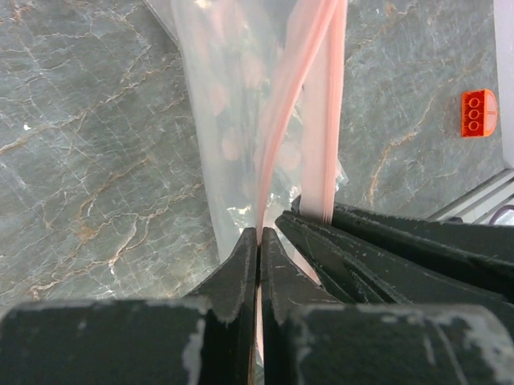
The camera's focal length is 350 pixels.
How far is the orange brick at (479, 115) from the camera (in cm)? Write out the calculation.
Physical size ≈ 6.4 cm
Edge pixels: (479, 90), (479, 136)
Apparent size = 136 - 90 = 46 px
Distance from the camera = focal length * physical size / apparent size = 350 * 6.4 / 46 = 48.7 cm
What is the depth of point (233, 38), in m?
0.268
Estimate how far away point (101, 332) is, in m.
0.033
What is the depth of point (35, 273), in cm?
22.3
